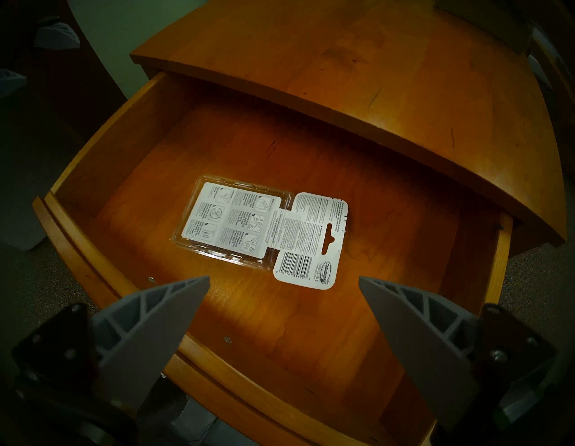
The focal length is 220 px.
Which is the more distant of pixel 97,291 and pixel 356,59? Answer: pixel 356,59
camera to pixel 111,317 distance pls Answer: roughly 60 mm
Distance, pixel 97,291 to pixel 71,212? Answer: roughly 120 mm
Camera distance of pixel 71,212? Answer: roughly 207 mm
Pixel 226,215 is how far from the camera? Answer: roughly 229 mm
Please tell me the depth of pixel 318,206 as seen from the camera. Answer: roughly 229 mm
